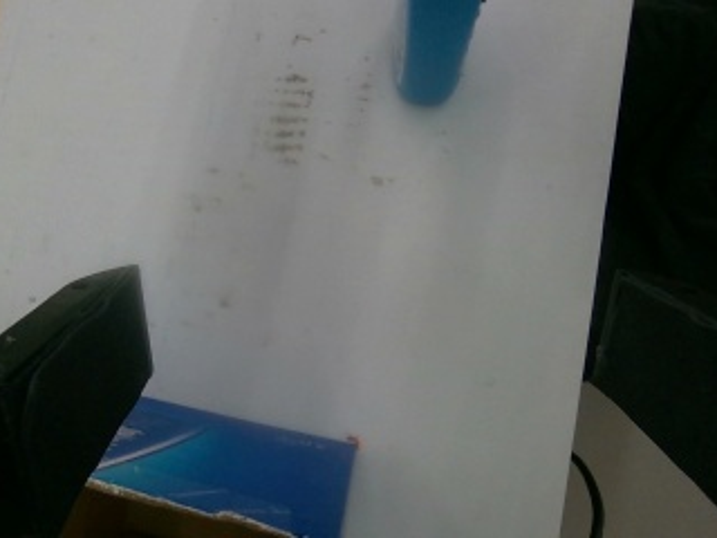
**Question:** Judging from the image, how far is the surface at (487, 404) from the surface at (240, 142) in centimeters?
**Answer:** ~26.4 cm

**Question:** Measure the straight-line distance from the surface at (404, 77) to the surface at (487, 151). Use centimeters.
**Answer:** I'd say 8.1 cm.

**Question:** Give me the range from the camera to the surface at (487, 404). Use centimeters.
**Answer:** It's about 34.4 cm away.

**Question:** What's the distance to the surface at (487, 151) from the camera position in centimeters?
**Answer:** I'd say 36.5 cm.

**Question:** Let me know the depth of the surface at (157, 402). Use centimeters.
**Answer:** The surface at (157, 402) sits about 34.1 cm away.

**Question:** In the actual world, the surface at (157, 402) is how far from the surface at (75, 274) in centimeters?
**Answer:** They're about 12.1 cm apart.

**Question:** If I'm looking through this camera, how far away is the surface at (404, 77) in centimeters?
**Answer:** It's 34.5 cm away.

